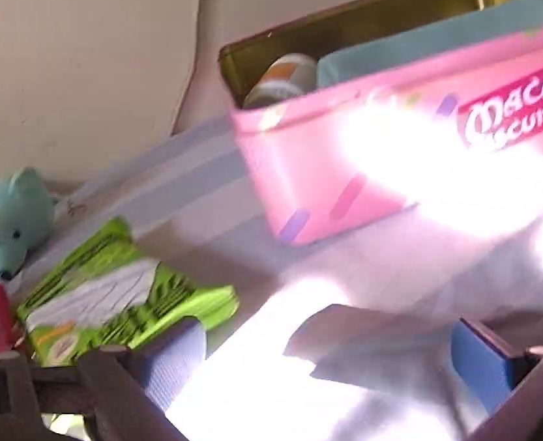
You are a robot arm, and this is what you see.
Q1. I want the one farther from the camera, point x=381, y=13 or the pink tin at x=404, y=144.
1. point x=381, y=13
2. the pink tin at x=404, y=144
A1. 1

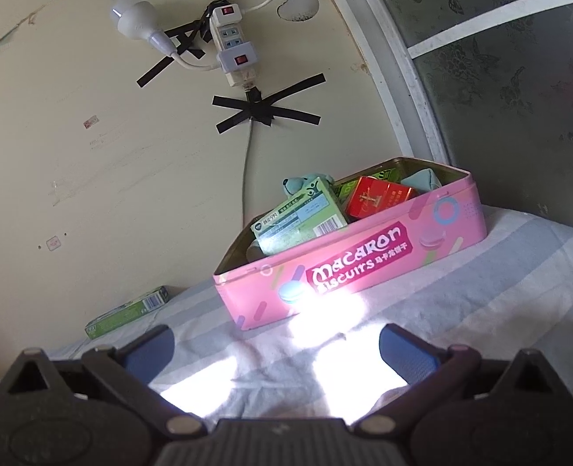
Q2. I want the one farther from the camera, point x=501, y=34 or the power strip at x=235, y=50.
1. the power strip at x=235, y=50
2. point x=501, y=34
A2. 1

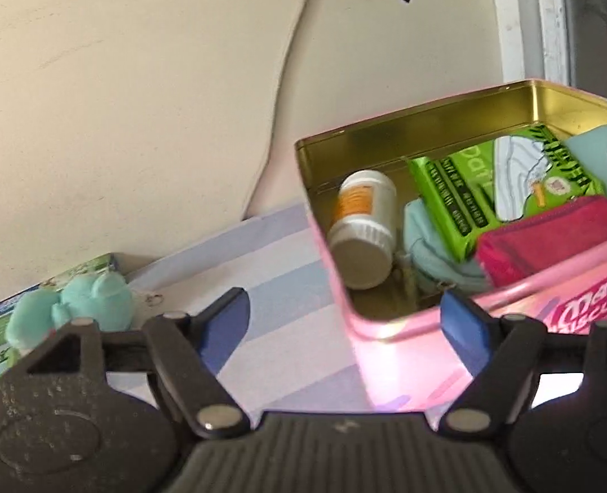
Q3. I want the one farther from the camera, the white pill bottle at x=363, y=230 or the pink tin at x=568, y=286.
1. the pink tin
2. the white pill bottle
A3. 2

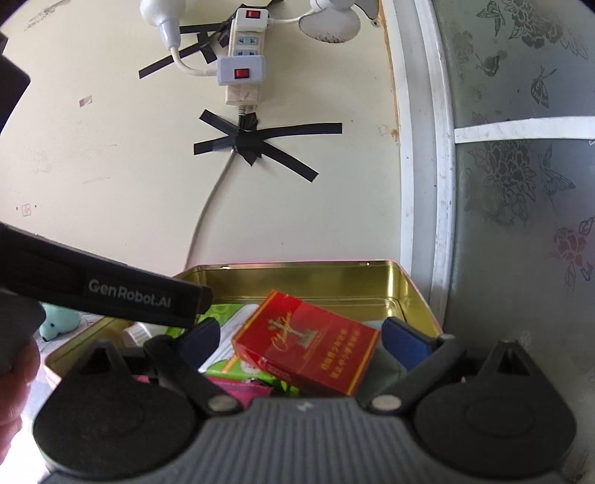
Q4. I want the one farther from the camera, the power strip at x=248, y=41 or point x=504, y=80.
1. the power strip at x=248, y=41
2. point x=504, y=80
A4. 1

